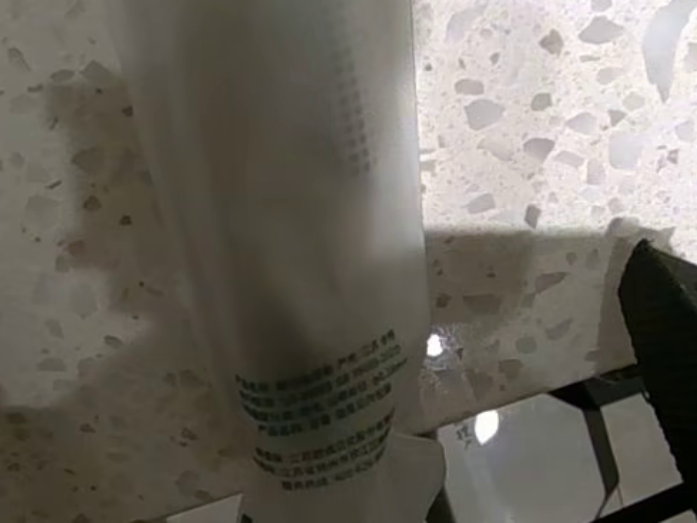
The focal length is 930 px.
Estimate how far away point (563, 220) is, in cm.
12.9
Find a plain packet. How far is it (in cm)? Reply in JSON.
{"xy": [268, 156], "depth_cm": 10.7}
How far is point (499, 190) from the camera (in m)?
0.13
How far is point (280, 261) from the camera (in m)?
0.11
